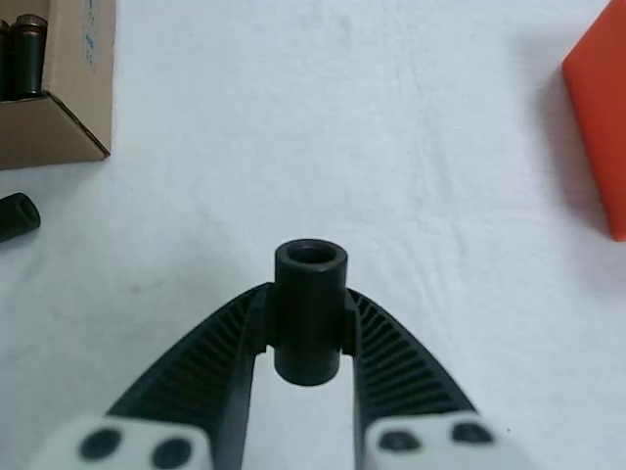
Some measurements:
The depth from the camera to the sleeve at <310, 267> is 119 millimeters.
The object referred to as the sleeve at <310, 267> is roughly 44 millimeters long.
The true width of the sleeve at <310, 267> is 21 millimeters.
